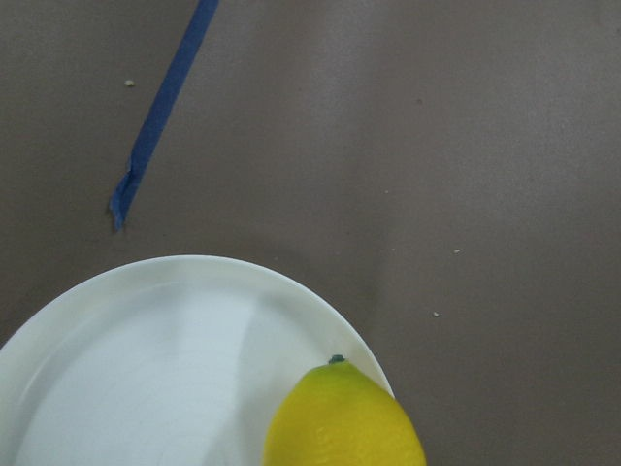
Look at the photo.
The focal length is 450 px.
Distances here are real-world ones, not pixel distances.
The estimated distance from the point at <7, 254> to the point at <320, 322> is 14 cm.
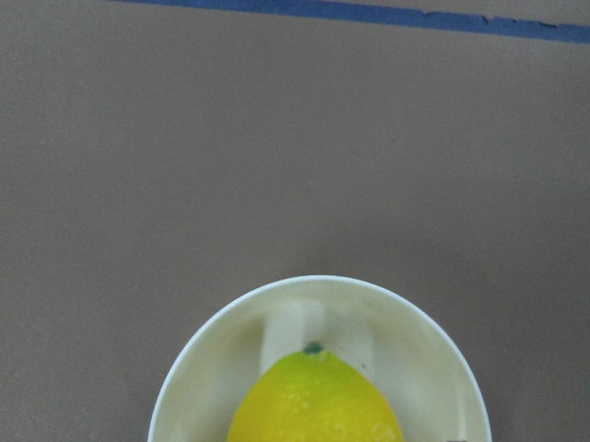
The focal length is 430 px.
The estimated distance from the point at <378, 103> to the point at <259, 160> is 7 cm.
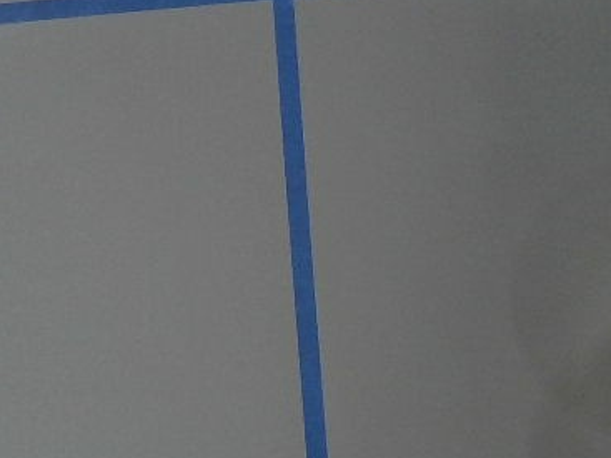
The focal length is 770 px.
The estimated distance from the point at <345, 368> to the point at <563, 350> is 10 cm.
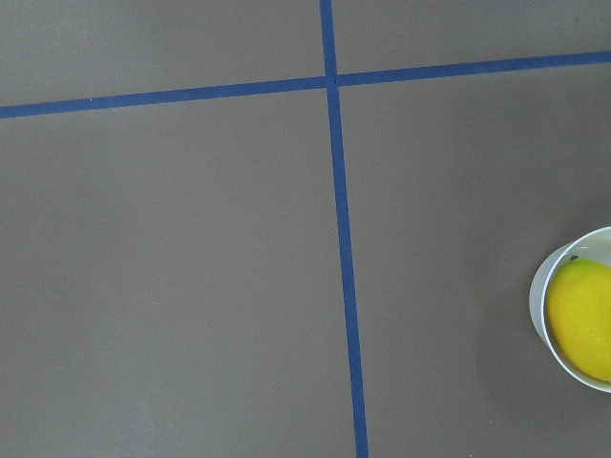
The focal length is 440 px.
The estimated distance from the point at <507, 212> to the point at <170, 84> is 31 cm.
